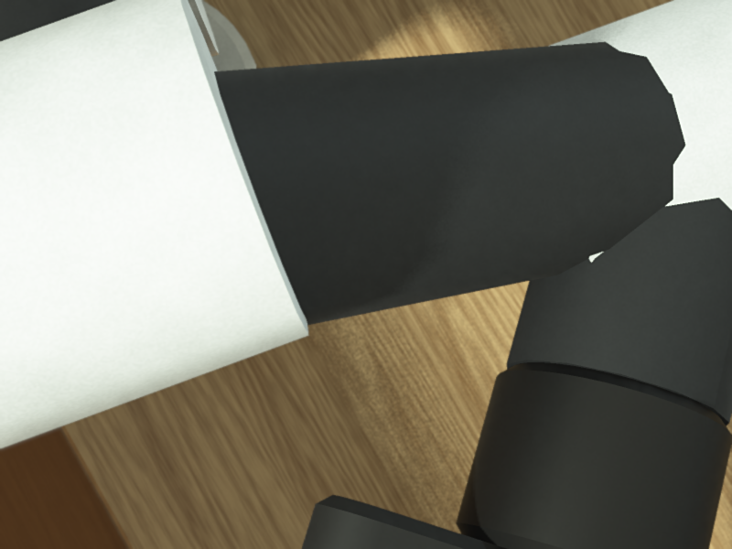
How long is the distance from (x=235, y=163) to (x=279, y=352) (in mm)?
271

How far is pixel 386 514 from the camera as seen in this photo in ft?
0.779

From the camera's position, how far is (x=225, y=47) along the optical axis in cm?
41.7

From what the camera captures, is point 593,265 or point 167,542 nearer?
point 593,265

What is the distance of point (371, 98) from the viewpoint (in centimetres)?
21.9

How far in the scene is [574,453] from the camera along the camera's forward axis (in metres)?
0.238

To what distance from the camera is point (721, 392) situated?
0.822ft

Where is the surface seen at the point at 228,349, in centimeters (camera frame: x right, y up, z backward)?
(-2.5, -1.4, -19.9)

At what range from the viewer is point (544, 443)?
9.53 inches

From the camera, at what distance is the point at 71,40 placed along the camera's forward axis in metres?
0.187

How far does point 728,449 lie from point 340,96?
12.3 centimetres

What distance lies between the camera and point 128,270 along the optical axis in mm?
179

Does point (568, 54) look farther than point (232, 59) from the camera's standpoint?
No

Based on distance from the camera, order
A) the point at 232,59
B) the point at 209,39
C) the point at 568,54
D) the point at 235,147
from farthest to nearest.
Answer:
the point at 232,59 > the point at 209,39 > the point at 568,54 > the point at 235,147

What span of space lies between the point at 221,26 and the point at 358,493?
191 mm

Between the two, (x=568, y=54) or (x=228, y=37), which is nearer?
(x=568, y=54)

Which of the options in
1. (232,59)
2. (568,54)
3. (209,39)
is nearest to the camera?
(568,54)

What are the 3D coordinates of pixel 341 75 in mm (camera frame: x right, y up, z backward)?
(-5, 41, -223)

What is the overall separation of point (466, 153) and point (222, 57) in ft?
0.709

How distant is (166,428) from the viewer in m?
0.439

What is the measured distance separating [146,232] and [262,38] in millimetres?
291

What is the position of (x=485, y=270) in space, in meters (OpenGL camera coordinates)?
(0.026, 0.001, -0.237)

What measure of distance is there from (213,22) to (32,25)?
0.693 ft
